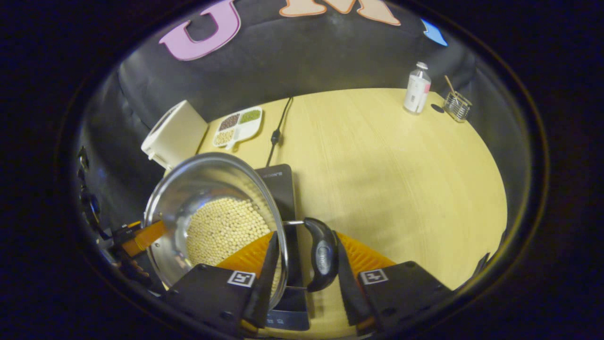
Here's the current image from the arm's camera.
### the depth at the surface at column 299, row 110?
It's about 397 mm away.

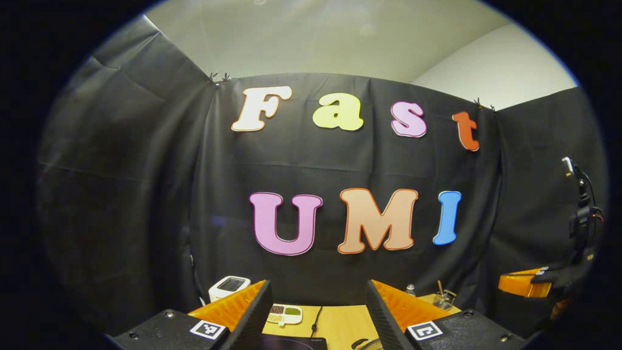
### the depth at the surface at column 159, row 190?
It's about 598 mm away.

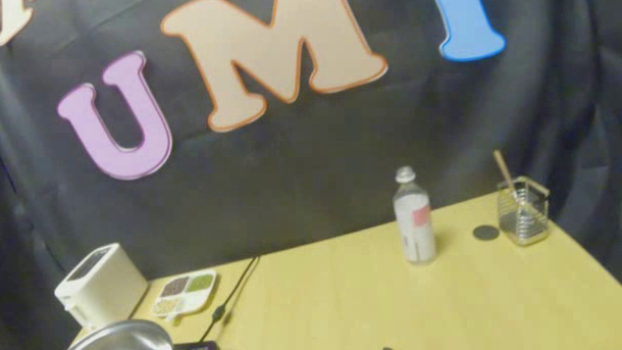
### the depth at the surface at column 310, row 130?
It's about 652 mm away.

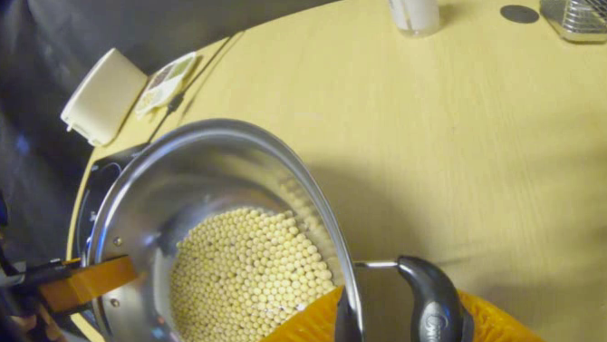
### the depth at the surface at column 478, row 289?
It's about 168 mm away.

